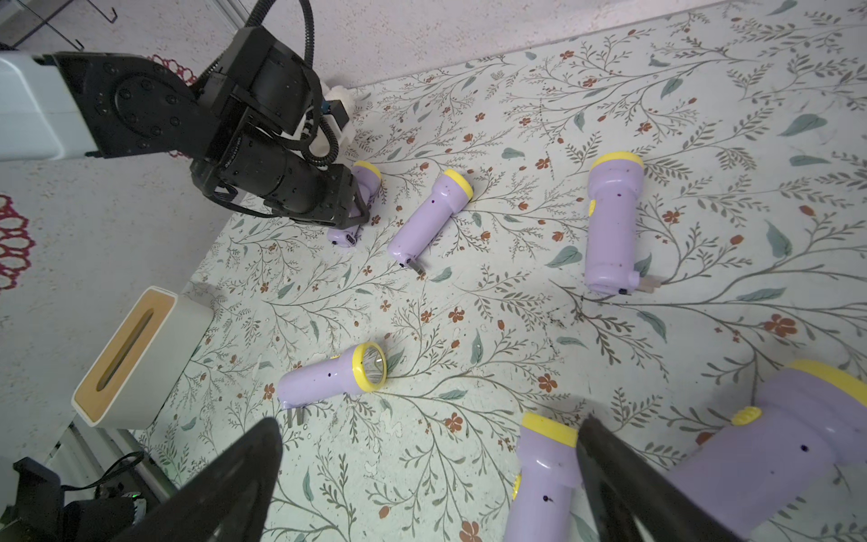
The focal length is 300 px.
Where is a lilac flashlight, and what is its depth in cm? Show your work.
Location: (449, 196)
Endpoints: (401, 265), (460, 174)
Span in pixels = √((460 − 401)² + (265 − 174)²) = 108 px
Real span ≈ 12.2 cm
Distance from the camera = focal length × real span ÷ span in pixels = 300 × 12.2 ÷ 108 = 33.9 cm
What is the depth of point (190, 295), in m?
0.562
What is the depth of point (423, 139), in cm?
48.8
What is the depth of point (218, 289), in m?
0.532
